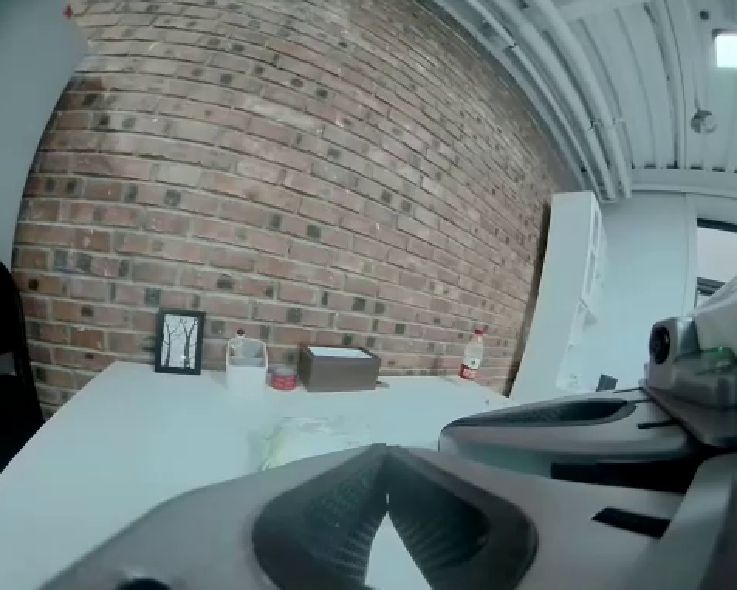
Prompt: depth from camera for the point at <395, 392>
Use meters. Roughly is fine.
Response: 0.64 m.

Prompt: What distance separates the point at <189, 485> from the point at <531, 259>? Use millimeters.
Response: 1642 mm.

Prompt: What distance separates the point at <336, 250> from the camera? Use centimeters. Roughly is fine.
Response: 67 cm.

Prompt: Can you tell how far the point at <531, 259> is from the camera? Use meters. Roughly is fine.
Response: 1.22 m.

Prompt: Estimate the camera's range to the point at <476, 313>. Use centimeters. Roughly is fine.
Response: 100 cm.

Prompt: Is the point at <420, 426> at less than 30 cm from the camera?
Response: No.

